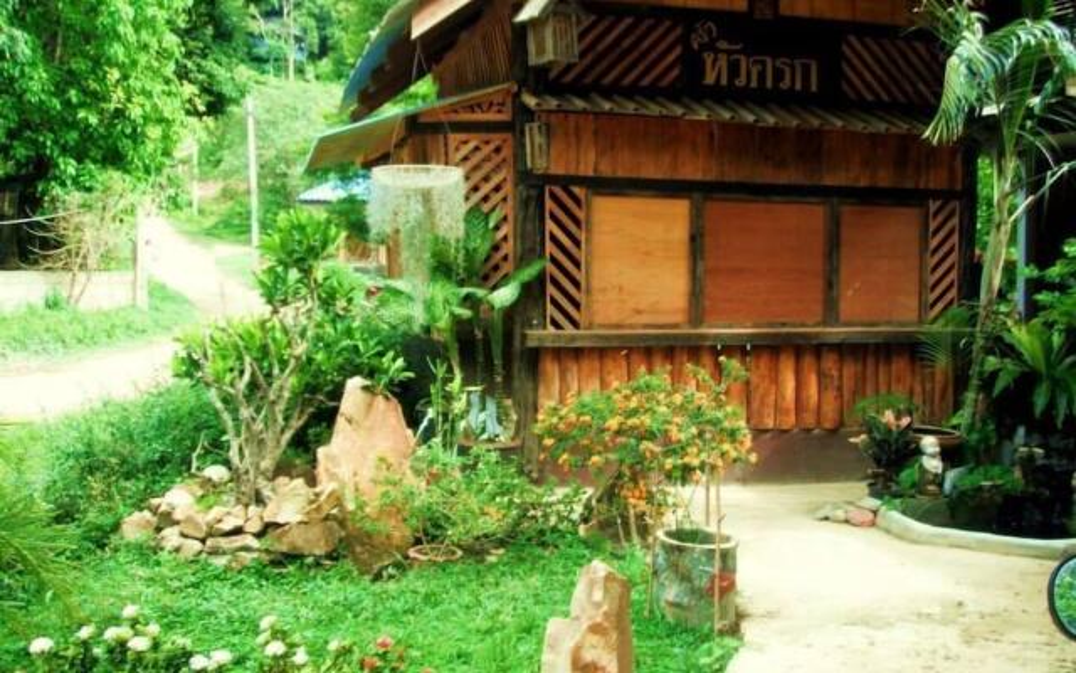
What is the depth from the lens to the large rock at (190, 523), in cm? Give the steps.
Edges: (175, 524), (207, 524)
Physical span across the line of sight ≈ 20.7 cm
Span in pixels = 207 - 175 = 32 px
Focal length ≈ 1040 px
Distance = focal length × physical span / span in pixels = 1040 × 20.7 / 32 = 672.8 cm
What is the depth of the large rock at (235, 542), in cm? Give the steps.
Edges: (204, 546), (259, 541)
Physical span across the line of sight ≈ 35.4 cm
Span in pixels = √((259 - 204)² + (546 - 541)²) = 55 px
Distance = focal length × physical span / span in pixels = 1040 × 35.4 / 55 = 669.4 cm
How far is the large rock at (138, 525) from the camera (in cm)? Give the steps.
Edges: (119, 524), (157, 524)
Physical span across the line of sight ≈ 24.9 cm
Span in pixels = 157 - 119 = 38 px
Distance = focal length × physical span / span in pixels = 1040 × 24.9 / 38 = 681.5 cm
